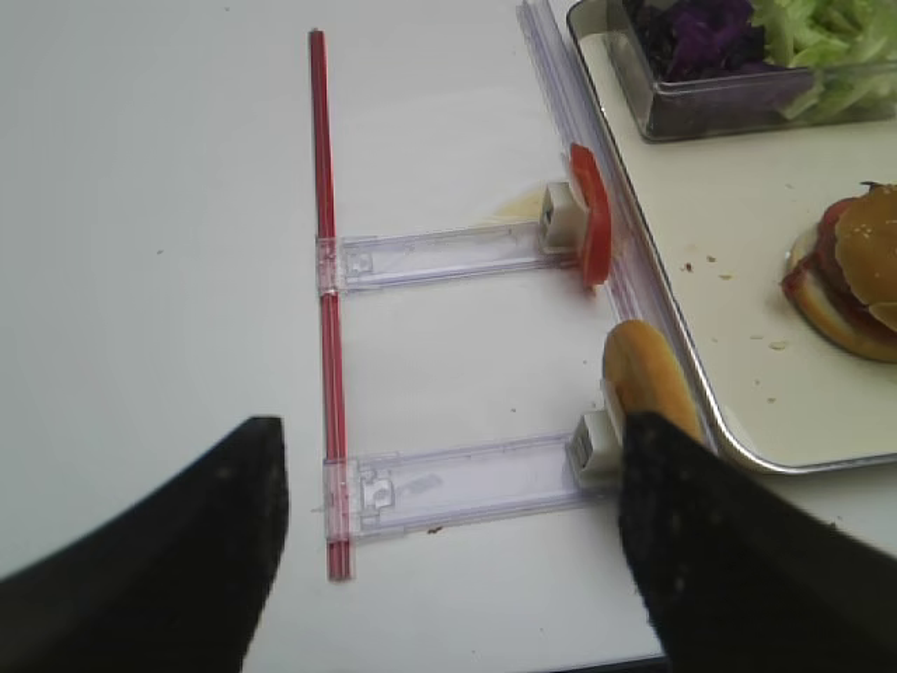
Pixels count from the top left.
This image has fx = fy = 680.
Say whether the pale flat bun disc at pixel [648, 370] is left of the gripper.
nope
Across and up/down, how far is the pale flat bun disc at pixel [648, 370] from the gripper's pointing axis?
It's 73 millimetres right and 45 millimetres down.
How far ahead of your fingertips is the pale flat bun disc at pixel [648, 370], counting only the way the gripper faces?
Close to 124 millimetres.
